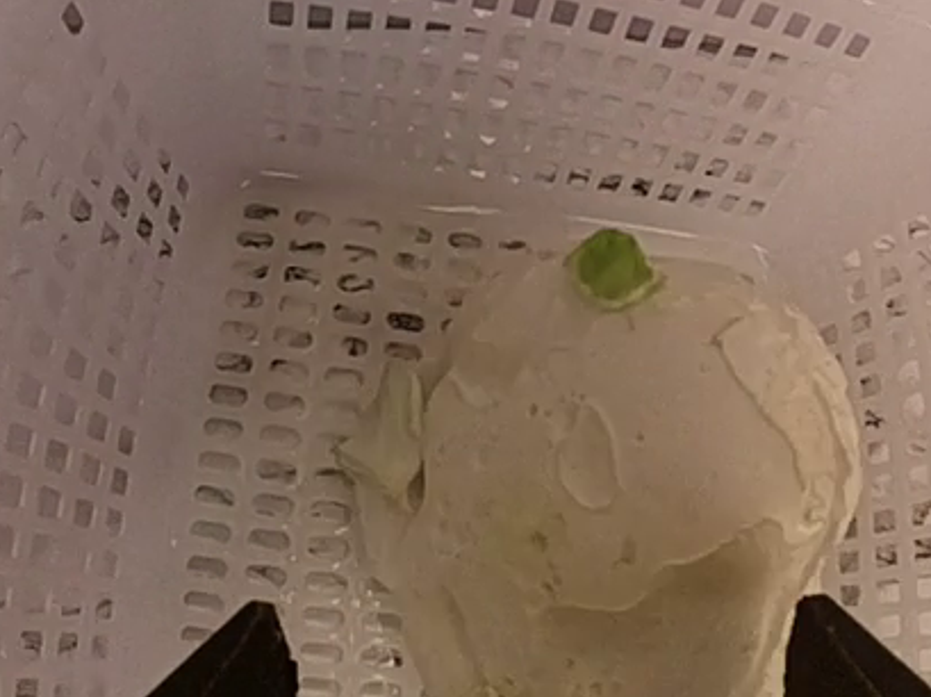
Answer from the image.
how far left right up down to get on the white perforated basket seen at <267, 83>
left 7.6 cm and up 4.3 cm

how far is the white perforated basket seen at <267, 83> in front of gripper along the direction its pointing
14.3 cm

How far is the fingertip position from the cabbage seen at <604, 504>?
5.0 cm

